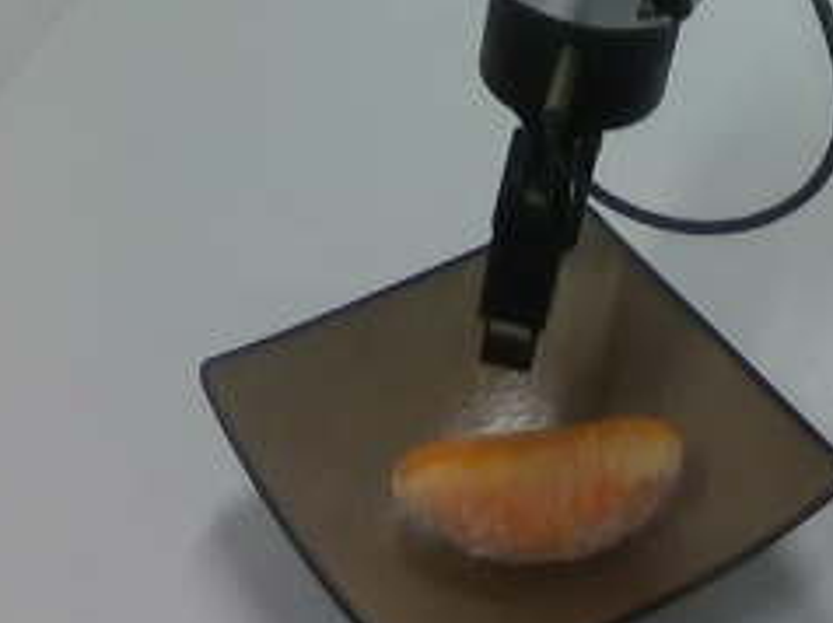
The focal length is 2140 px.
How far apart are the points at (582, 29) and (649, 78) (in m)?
0.031
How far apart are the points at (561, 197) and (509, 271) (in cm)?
3.7
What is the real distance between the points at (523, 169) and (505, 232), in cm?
3.0
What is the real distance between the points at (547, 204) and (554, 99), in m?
0.039
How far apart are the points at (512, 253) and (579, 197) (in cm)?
4.6
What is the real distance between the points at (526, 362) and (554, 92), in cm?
12.8
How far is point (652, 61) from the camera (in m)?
0.798
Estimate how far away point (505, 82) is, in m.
0.808
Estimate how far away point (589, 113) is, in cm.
80.0
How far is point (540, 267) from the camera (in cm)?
80.2
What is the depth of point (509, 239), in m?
0.799
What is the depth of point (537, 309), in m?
0.811
